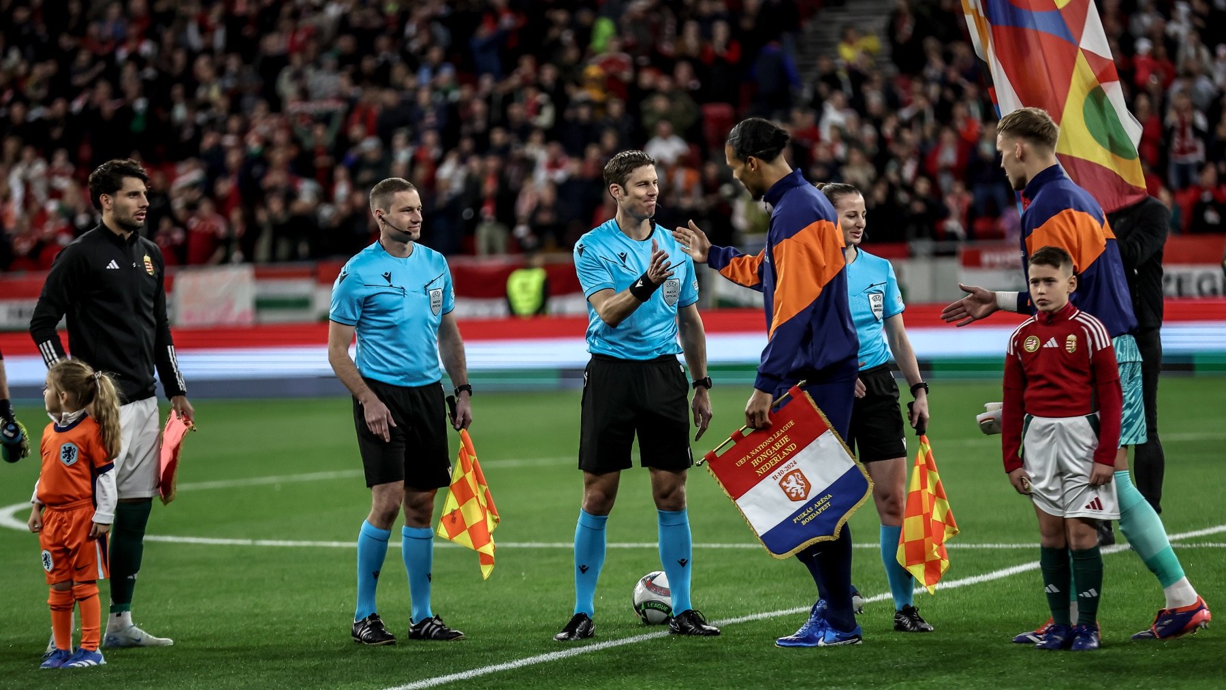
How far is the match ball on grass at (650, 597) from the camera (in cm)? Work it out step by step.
Opposite edges: (652, 571), (652, 624)
Actual span ≈ 26.8 cm
Span in the image = 624 - 571 = 53 px
Focal length ≈ 3060 px
Distance from the camera = focal length * actual span / span in the image = 3060 * 26.8 / 53 = 1547.3 cm
